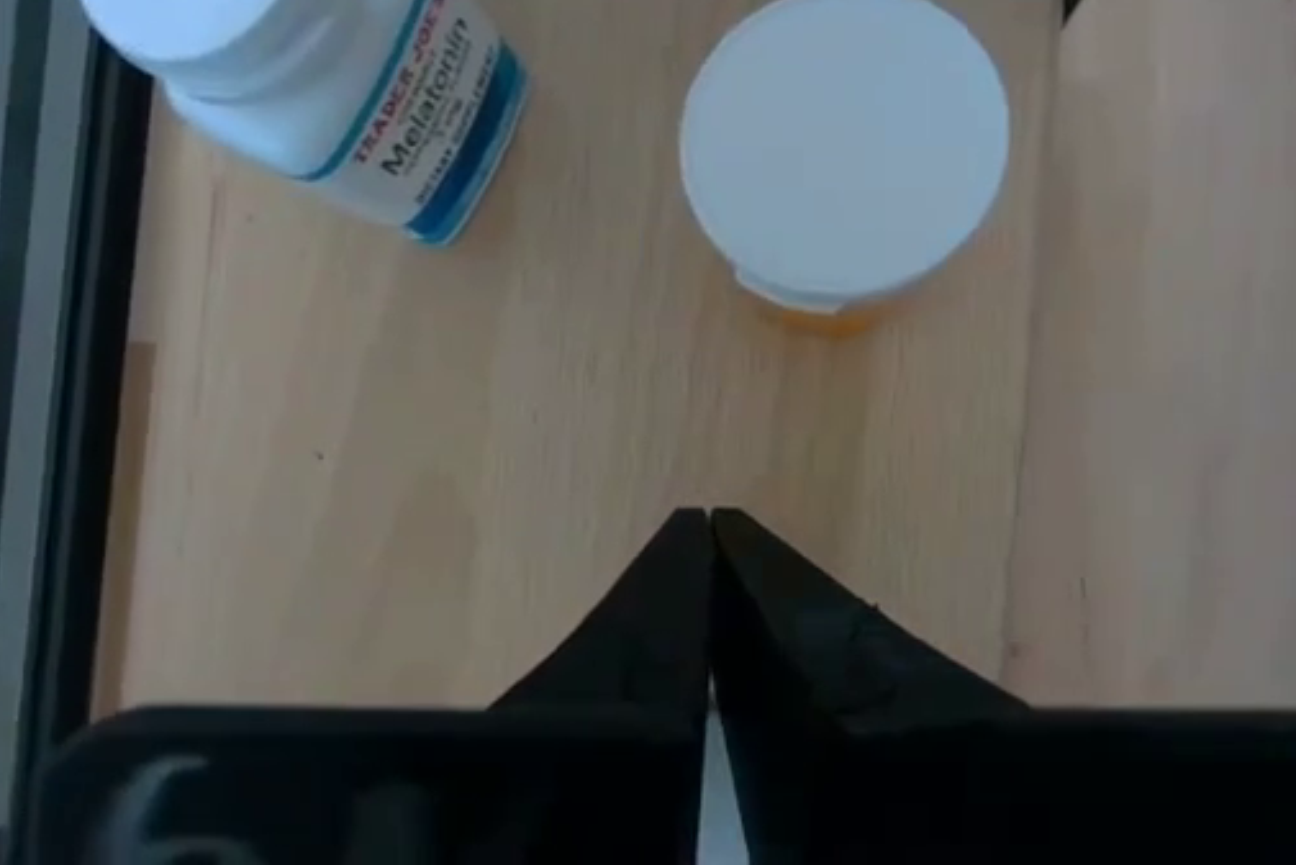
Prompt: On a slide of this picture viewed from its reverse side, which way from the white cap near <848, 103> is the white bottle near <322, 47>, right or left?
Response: Right.

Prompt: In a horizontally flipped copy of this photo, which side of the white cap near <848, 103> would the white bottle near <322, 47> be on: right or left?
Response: Right.

